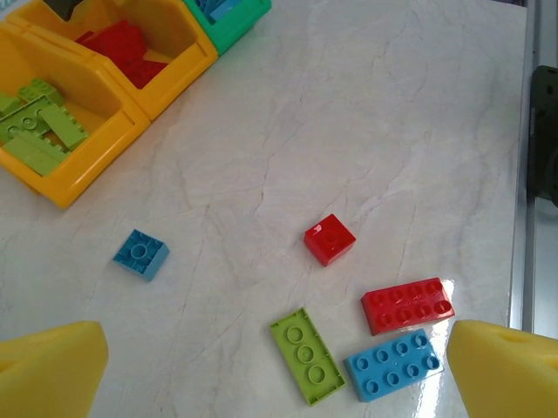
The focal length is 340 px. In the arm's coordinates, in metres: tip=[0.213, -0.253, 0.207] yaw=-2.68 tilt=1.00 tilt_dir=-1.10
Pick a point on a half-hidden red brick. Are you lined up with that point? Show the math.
Half-hidden red brick: at (417, 302)
Spot straight below the gripper: (277, 388)
Error right in the image ≈ 0.111 m
Error up in the image ≈ 0.059 m
Image right, in the arm's axes = (cos(yaw), sin(yaw)) = (cos(-2.68), sin(-2.68)) = (-0.895, -0.445)
Image up, in the arm's axes = (-sin(yaw), cos(yaw)) = (0.445, -0.895)
Move = error right × image right + error up × image up = 0.111 × (-0.895, -0.445) + 0.059 × (0.445, -0.895) = (-0.073, -0.102) m
Goal = tip + move = (0.213, -0.253) + (-0.073, -0.102) = (0.140, -0.355) m
Length of the move = √((-0.073)² + (-0.102)²) = 0.125 m
Lined up (within 0.02 m)? 0.125 ≥ 0.02, so no
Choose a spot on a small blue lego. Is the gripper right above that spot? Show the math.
Small blue lego: at (142, 254)
Spot straight below the gripper: (277, 388)
Error right in the image ≈ -0.112 m
Error up in the image ≈ 0.099 m
Image right, in the arm's axes = (cos(yaw), sin(yaw)) = (cos(-2.68), sin(-2.68)) = (-0.895, -0.445)
Image up, in the arm's axes = (-sin(yaw), cos(yaw)) = (0.445, -0.895)
Move = error right × image right + error up × image up = -0.112 × (-0.895, -0.445) + 0.099 × (0.445, -0.895) = (0.144, -0.039) m
Goal = tip + move = (0.213, -0.253) + (0.144, -0.039) = (0.357, -0.292) m
Length of the move = √(0.144² + (-0.039)²) = 0.149 m
Lined up (within 0.02 m)? 0.149 ≥ 0.02, so no
